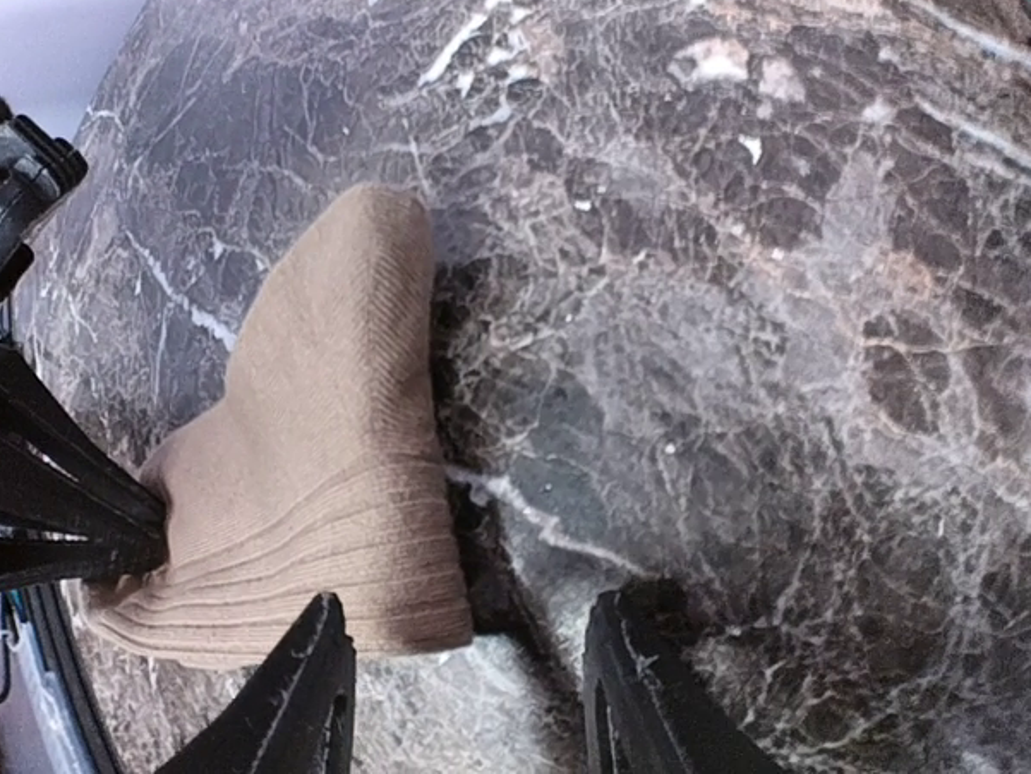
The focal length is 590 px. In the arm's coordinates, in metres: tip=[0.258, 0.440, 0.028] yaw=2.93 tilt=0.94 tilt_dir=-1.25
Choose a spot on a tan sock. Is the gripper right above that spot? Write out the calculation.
Tan sock: pixel (301, 489)
Spot straight below the gripper: (468, 659)
Error right in the image ~ -0.046 m
Error up in the image ~ 0.033 m
Image right, in the arm's axes = (cos(yaw), sin(yaw)) = (cos(2.93), sin(2.93)) = (-0.978, 0.210)
Image up, in the arm's axes = (-sin(yaw), cos(yaw)) = (-0.210, -0.978)
Move = error right * image right + error up * image up = -0.046 * (-0.978, 0.210) + 0.033 * (-0.210, -0.978) = (0.038, -0.042) m
New position = tip + move = (0.258, 0.440) + (0.038, -0.042) = (0.296, 0.398) m
Distance to move = sqrt(0.038**2 + (-0.042)**2) = 0.057 m
Lined up (within 0.02 m)? 0.057 >= 0.02, so no
